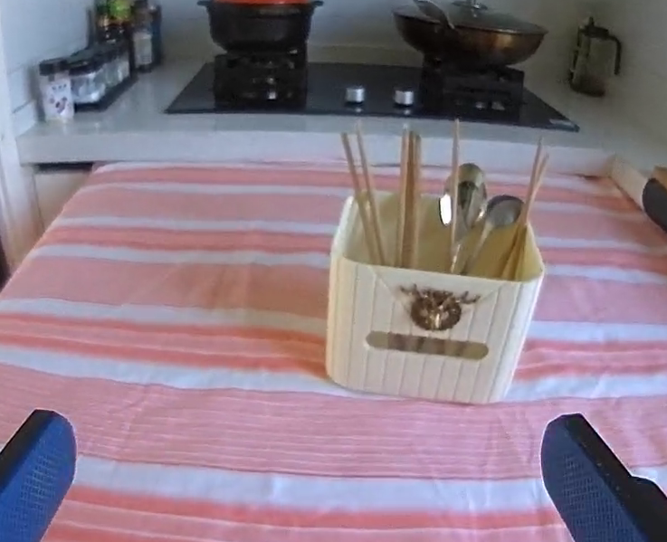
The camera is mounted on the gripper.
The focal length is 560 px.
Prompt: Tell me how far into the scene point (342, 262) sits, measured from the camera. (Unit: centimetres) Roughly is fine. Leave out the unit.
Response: 40

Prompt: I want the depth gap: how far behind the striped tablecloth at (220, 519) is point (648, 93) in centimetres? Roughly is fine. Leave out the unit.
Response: 72

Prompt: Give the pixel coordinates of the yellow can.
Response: Can't see any yellow can.

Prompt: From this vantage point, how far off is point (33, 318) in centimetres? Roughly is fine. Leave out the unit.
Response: 51

